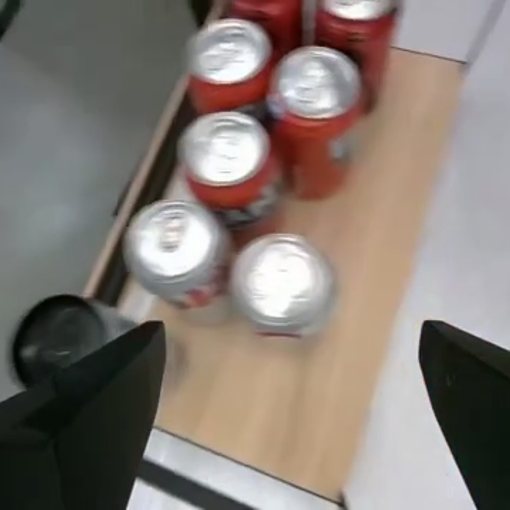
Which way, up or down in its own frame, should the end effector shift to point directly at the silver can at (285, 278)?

down

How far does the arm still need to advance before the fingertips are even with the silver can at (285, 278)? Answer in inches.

5.7 in

